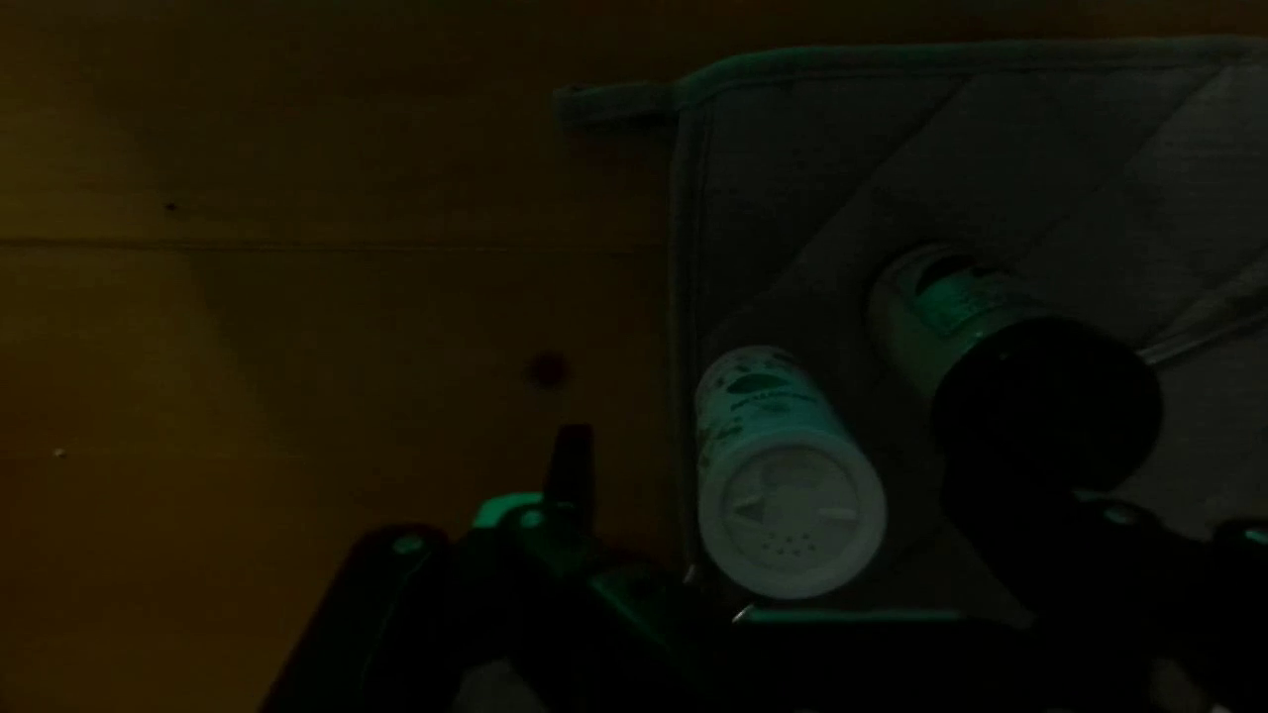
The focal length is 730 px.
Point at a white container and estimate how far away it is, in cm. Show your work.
Position in the image: (792, 516)
Endpoints: (698, 474), (876, 470)
Apparent span = √((876 − 698)² + (474 − 470)²) = 178 px
Physical span ≈ 3.9 cm
Distance from the camera = focal length × physical span / apparent span = 730 × 3.9 / 178 = 16.0 cm
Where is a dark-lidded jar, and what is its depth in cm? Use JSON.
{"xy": [1051, 402], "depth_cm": 15.9}
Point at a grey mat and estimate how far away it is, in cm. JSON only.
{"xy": [843, 168], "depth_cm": 23.0}
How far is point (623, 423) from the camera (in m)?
0.260
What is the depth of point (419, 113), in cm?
23.6
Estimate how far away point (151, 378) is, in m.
0.262
